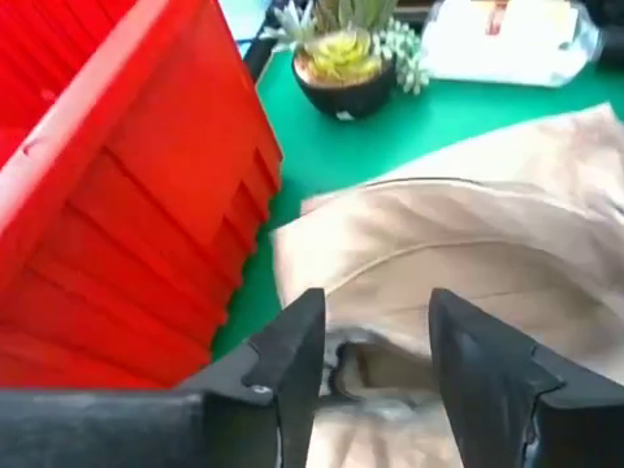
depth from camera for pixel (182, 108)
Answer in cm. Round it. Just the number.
25
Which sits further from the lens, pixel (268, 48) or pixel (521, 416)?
pixel (268, 48)
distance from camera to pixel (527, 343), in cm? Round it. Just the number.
7
